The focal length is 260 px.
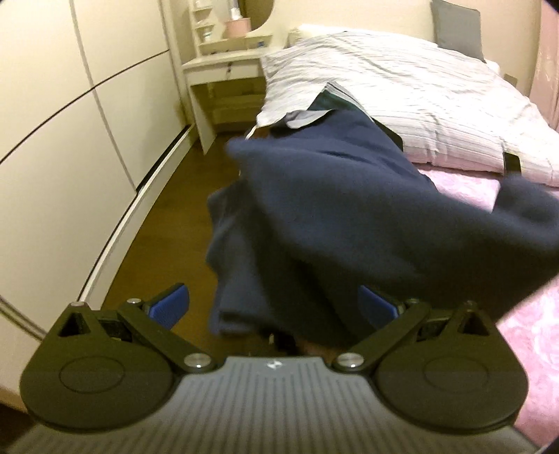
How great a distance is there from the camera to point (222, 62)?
1.202 meters

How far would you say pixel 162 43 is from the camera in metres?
1.218

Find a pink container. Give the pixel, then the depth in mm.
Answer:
[237,27], 1204 mm

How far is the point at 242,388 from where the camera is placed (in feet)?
0.161

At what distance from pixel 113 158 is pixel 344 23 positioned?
1498 millimetres

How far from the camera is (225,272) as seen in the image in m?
0.392

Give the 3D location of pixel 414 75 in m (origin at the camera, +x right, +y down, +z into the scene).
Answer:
(0.589, -0.611, 0.845)

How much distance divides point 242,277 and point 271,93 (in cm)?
83.0

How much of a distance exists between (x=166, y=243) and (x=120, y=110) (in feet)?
2.246

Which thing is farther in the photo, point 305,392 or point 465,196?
point 465,196

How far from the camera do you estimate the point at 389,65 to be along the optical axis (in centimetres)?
87.2

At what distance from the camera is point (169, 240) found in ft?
3.754

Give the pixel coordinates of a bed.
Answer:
(545, 353)

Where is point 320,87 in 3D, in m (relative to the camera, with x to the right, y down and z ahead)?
(0.152, -0.441, 0.768)

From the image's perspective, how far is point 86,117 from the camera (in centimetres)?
79.4

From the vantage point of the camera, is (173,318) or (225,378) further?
(173,318)

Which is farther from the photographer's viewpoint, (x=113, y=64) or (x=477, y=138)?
(x=113, y=64)

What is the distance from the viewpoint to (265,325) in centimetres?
31.5

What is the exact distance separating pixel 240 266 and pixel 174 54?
5.259 feet
